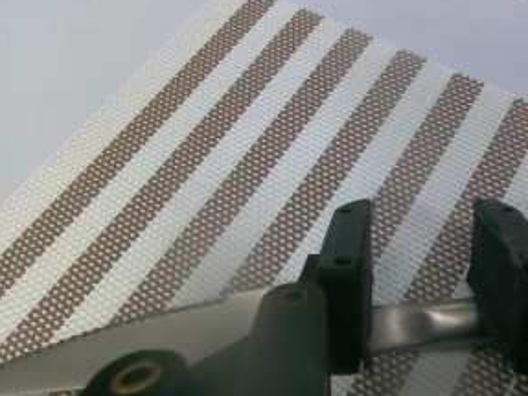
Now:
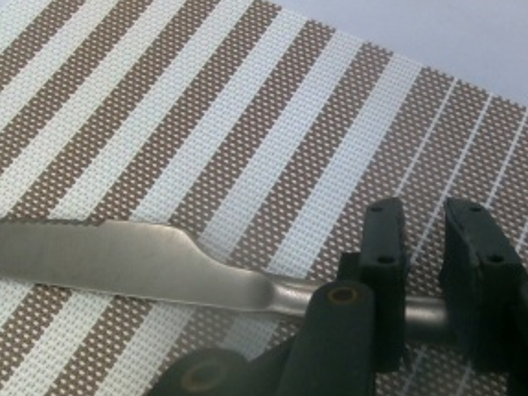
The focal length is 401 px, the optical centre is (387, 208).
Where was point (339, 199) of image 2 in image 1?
hidden
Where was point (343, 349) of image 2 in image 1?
on the gripper
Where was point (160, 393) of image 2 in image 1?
on the gripper
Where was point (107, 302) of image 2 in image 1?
hidden
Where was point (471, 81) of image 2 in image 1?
out of view
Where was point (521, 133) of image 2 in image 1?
out of view
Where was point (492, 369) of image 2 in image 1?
on the gripper
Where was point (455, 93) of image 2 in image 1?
out of view
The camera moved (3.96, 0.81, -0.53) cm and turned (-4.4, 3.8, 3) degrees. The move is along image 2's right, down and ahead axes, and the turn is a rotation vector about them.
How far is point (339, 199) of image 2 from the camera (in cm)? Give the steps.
In image 1: hidden, so can't triangulate
Depth by eye ≈ 11.9 cm
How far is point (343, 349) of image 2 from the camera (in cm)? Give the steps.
In image 1: it moves with the camera, so can't triangulate
Depth by eye ≈ 5.7 cm
